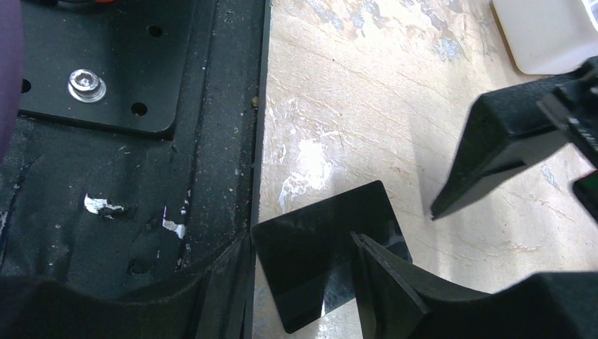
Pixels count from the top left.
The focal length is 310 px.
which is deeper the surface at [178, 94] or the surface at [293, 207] The surface at [293, 207].
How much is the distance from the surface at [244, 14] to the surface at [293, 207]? 13.0cm.
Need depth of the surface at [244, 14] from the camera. 19.8cm.
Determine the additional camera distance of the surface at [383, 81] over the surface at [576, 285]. 17.6cm.
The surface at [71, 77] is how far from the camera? 12.2cm.
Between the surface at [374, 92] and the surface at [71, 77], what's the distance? 16.3cm.
